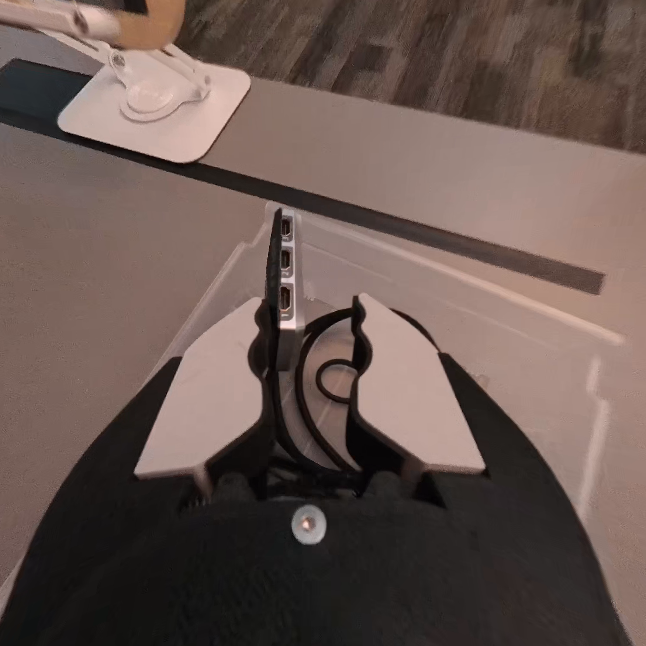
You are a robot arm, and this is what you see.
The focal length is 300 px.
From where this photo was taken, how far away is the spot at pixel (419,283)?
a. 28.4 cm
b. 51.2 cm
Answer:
a
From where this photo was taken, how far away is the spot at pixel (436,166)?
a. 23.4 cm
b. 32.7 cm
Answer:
b
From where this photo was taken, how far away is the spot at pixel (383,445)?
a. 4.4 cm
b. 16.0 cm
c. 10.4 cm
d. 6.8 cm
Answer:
d
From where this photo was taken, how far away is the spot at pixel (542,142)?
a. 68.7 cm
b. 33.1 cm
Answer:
b
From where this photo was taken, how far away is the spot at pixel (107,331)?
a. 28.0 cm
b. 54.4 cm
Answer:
a
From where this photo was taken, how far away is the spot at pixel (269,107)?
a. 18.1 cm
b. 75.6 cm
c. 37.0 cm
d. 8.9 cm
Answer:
c
